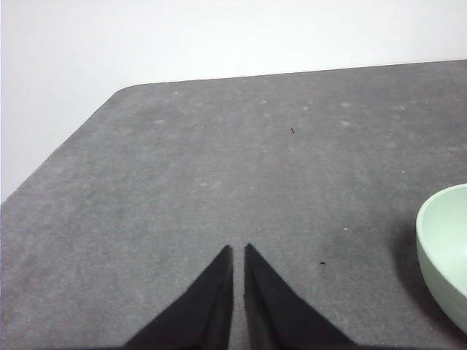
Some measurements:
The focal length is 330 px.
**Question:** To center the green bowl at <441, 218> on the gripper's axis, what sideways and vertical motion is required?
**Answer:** 5.7 inches right and 1.7 inches down

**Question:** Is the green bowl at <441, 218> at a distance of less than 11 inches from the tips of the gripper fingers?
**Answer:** yes

